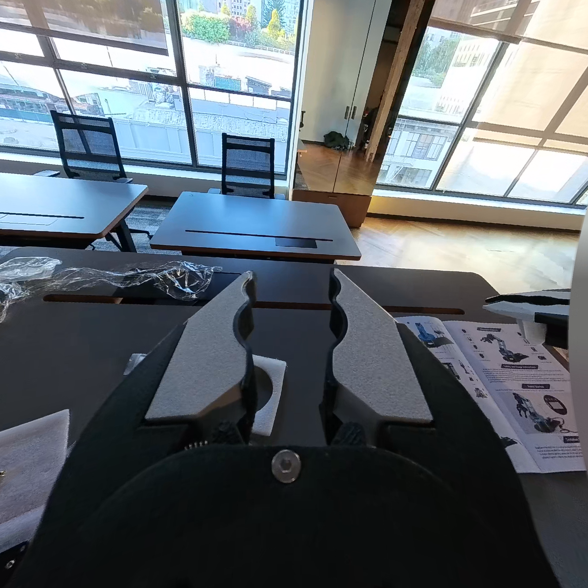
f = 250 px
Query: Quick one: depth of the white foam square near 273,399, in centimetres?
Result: 37.6 cm.
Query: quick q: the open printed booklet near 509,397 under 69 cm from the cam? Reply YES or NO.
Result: YES.
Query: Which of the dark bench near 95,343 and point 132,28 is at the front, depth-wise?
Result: The dark bench near 95,343.
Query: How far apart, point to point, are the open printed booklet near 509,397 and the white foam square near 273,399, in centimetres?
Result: 41.2 cm.
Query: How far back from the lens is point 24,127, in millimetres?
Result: 2790 mm.
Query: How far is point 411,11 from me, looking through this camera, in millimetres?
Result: 1975 mm.
